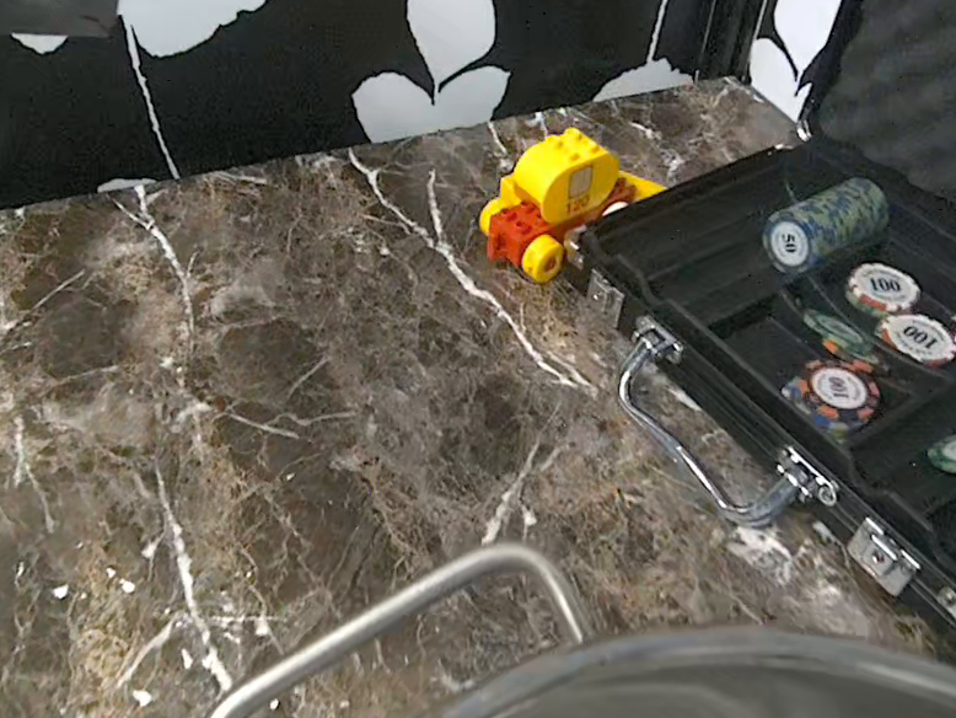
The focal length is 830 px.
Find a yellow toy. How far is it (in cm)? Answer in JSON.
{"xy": [565, 187], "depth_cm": 51.5}
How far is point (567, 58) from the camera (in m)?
0.719
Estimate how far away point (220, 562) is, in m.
0.401
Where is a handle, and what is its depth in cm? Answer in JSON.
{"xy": [656, 346], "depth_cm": 45.6}
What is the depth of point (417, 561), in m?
0.401
